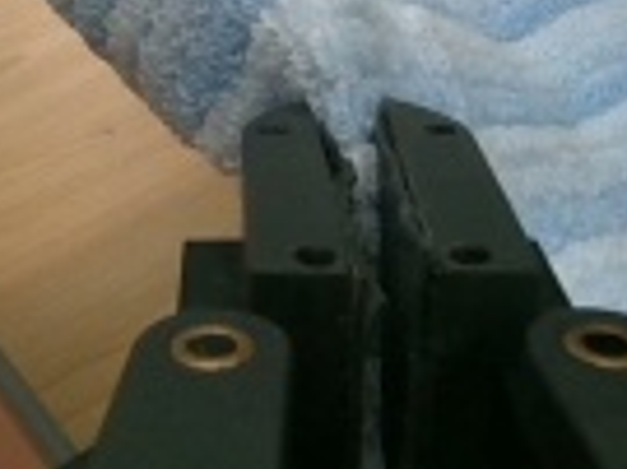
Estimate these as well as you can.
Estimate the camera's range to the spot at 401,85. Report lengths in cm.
~12.5 centimetres.

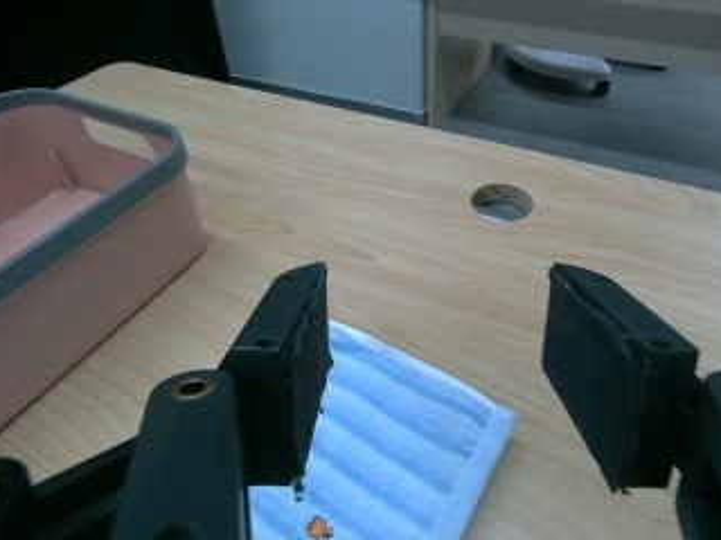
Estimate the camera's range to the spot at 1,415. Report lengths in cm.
~27.9 centimetres.

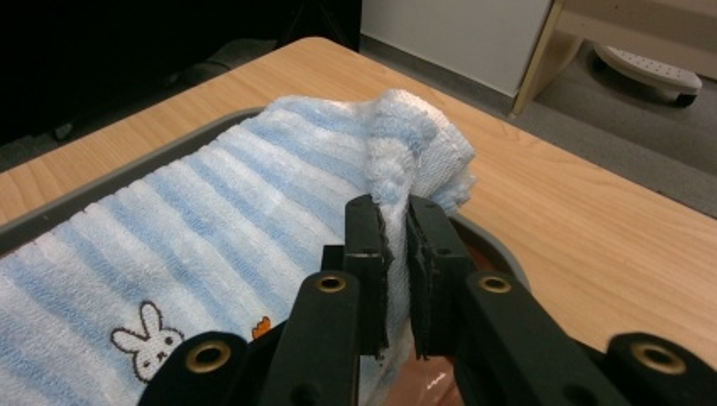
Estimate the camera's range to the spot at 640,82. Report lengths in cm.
~150.6 centimetres.

